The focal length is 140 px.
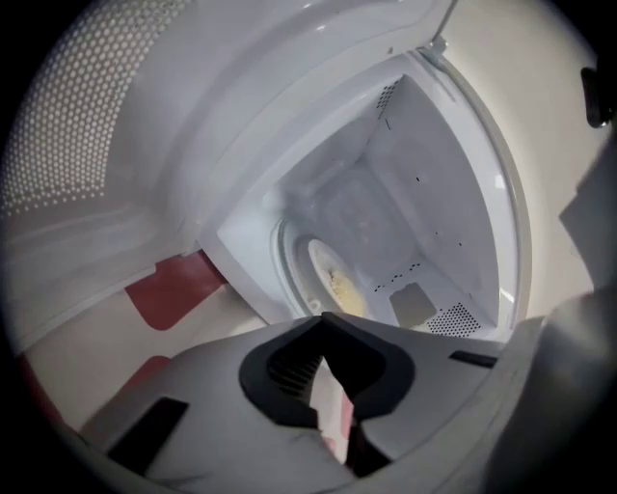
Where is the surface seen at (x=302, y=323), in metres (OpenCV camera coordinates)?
(-0.010, 0.053, 0.089)

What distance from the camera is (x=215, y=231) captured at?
102 mm

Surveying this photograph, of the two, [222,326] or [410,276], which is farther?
[410,276]

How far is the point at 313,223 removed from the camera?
0.32m

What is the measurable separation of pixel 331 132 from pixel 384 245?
0.31 metres

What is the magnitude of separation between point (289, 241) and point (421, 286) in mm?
273

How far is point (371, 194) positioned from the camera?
1.012 ft

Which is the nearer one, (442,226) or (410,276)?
(442,226)

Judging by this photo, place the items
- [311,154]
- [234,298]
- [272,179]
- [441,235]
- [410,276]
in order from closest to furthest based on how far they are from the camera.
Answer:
[272,179] < [234,298] < [311,154] < [441,235] < [410,276]

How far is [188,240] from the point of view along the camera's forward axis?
3.45 inches

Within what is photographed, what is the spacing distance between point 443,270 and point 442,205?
0.476 feet

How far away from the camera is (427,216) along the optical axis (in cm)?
21.7

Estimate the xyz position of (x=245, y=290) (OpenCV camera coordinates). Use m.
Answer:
(-0.063, 0.042, 0.117)

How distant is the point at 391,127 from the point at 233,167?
0.489ft

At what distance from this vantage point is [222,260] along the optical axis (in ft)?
0.36

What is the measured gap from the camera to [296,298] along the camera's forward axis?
0.13 m

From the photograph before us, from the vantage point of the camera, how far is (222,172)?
0.06 meters
